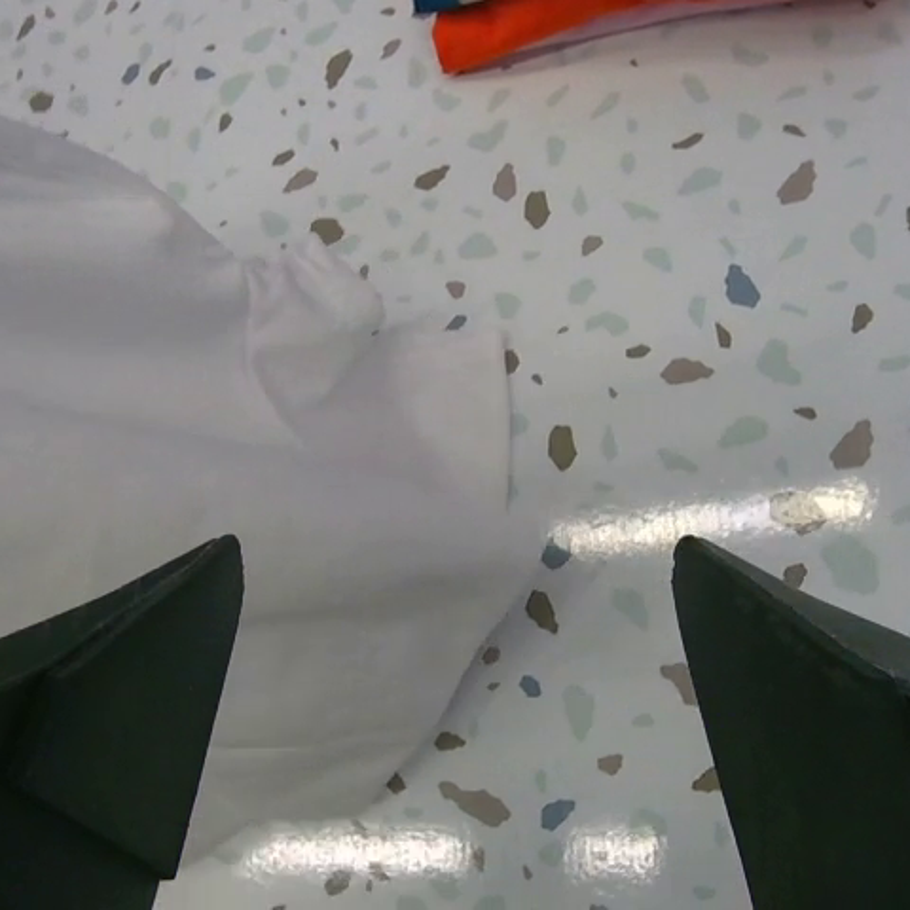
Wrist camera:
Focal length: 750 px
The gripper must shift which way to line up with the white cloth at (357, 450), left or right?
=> Left.
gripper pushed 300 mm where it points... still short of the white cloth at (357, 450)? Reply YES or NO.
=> NO.
